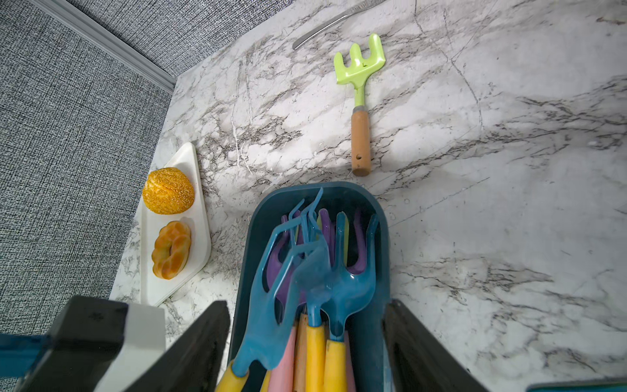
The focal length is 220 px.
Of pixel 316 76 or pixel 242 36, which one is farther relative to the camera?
pixel 242 36

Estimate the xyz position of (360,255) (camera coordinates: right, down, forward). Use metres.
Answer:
(0.058, 0.064, 0.231)

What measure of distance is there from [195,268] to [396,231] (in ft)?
1.180

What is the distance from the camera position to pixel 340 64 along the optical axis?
33.6 cm

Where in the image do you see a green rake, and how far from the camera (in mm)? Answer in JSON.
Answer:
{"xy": [358, 112], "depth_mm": 289}

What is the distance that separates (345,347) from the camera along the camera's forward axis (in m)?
0.191

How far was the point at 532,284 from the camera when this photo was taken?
0.580 ft

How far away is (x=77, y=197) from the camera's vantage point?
1.954 feet

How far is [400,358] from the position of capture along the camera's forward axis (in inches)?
3.05

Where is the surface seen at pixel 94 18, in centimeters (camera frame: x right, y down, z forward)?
(-60.9, -46.2, 63.0)

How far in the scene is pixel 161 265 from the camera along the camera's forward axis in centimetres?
42.5

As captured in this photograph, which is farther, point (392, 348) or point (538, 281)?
point (538, 281)

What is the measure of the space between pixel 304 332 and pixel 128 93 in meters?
0.854

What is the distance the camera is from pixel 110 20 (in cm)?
62.8

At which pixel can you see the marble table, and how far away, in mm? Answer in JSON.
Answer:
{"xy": [508, 203], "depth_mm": 199}

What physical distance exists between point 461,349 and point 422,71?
0.937 ft

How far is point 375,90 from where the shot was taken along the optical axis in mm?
311

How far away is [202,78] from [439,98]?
63.3 cm

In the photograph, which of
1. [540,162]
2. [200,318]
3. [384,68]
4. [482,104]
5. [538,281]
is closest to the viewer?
[200,318]
